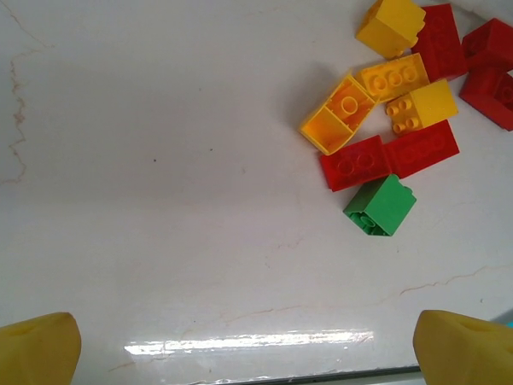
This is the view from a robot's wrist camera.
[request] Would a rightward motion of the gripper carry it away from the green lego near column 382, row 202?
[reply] Nope
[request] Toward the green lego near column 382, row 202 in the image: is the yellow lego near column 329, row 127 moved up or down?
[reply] Down
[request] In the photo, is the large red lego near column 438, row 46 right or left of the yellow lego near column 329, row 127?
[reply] Right
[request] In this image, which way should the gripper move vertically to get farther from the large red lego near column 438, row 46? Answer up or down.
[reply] Down
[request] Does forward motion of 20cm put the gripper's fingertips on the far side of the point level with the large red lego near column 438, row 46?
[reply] Nope
